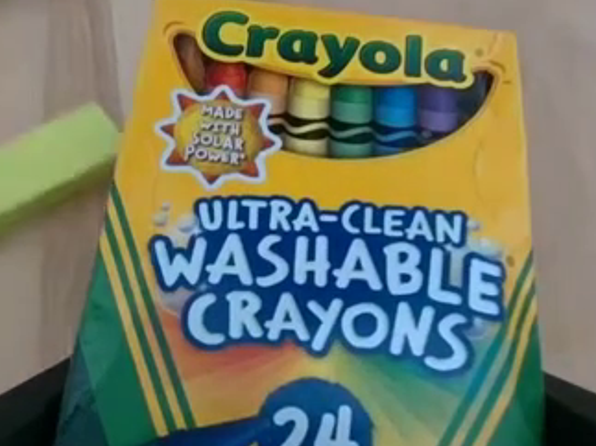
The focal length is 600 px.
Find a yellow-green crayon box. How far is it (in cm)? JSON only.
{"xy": [301, 410], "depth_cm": 8.2}
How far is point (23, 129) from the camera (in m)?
0.134
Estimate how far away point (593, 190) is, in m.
0.133
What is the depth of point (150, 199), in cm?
9.7
